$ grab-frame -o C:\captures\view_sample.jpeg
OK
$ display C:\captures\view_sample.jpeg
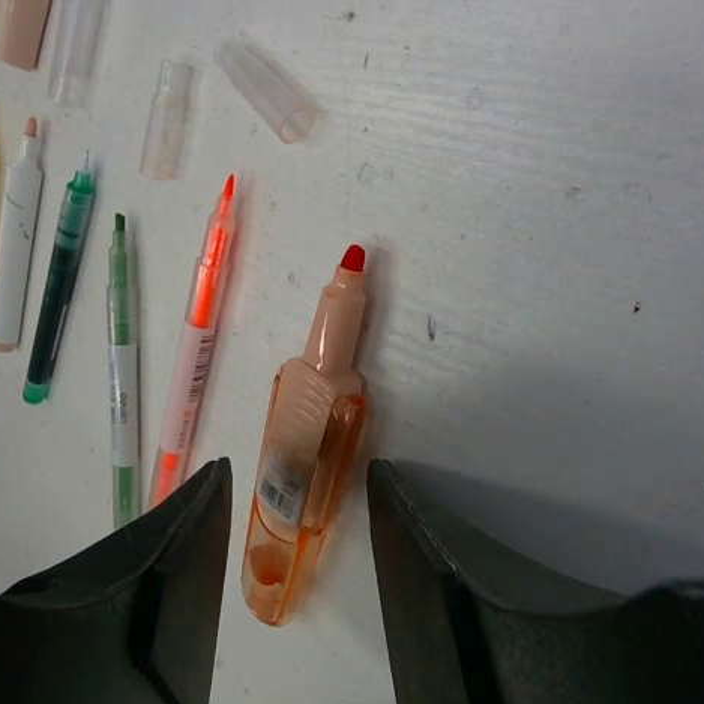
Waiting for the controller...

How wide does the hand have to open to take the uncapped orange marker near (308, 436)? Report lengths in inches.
Best guess: 1.0in.

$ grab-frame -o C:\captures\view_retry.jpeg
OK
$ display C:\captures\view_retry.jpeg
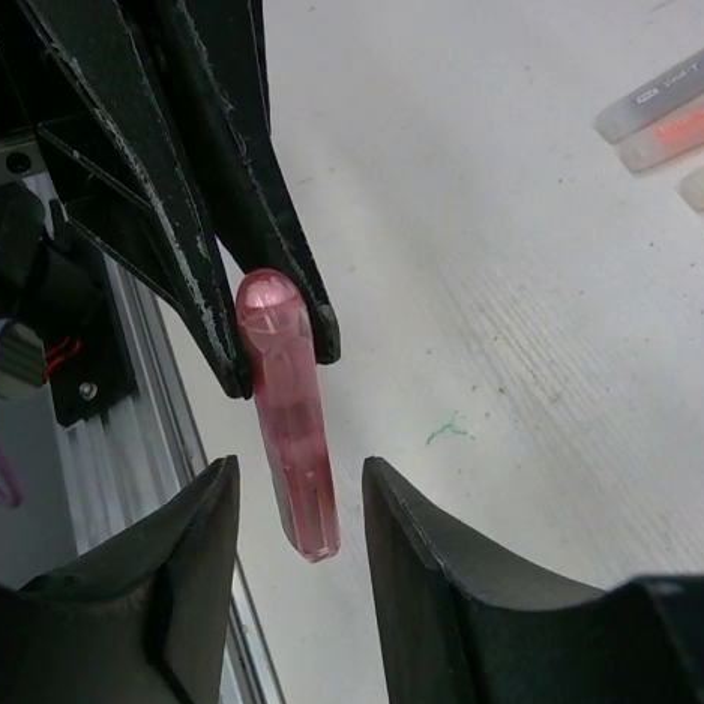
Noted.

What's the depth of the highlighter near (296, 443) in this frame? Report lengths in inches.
4.6in from the camera.

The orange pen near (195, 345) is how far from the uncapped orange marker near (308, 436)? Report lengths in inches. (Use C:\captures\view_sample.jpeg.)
Close to 2.2in.

